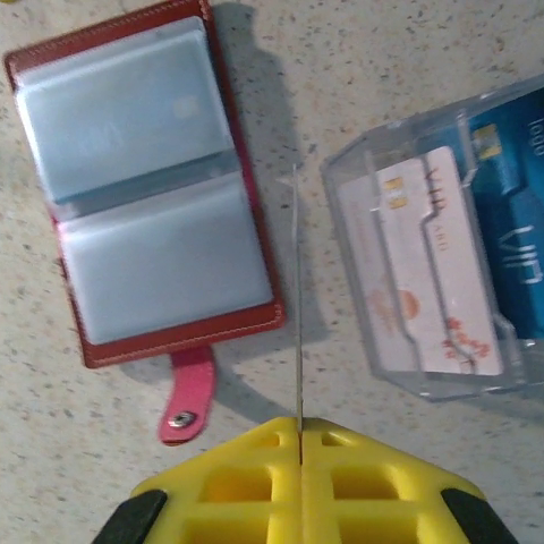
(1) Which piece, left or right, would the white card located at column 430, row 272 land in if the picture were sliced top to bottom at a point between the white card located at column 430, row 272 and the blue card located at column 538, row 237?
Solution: Left
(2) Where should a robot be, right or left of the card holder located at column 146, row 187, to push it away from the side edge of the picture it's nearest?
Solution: Left
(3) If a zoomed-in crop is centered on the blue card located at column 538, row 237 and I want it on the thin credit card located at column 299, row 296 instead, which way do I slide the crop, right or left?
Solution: Left
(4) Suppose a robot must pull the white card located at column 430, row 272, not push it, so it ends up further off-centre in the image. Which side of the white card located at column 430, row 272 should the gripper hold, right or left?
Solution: Right
